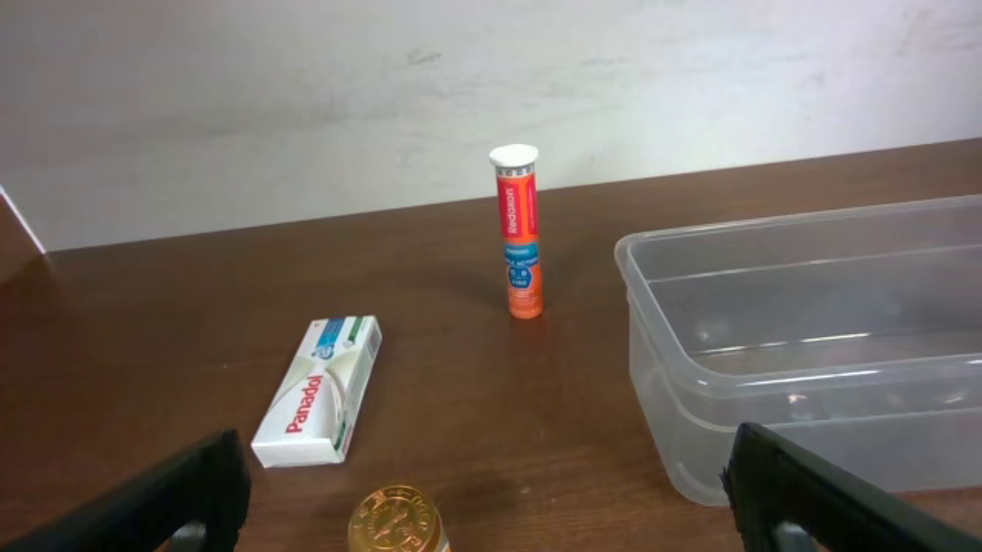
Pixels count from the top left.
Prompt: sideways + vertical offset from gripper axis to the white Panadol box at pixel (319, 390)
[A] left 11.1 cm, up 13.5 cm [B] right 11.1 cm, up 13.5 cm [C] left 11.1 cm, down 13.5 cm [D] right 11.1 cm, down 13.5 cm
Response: [C] left 11.1 cm, down 13.5 cm

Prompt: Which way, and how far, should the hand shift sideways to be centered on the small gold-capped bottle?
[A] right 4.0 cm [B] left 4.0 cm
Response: [B] left 4.0 cm

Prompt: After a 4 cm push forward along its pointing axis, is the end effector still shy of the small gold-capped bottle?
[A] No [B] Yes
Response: [B] Yes

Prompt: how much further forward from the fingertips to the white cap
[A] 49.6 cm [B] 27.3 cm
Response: [B] 27.3 cm

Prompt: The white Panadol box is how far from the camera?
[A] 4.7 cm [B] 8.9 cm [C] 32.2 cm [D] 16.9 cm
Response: [C] 32.2 cm

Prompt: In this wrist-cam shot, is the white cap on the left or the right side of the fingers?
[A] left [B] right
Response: [B] right

